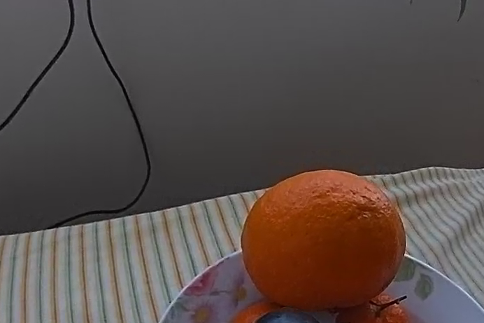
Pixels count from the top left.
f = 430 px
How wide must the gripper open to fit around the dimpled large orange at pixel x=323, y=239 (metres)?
About 0.069 m

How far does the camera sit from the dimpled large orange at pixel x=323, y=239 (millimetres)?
About 163 mm

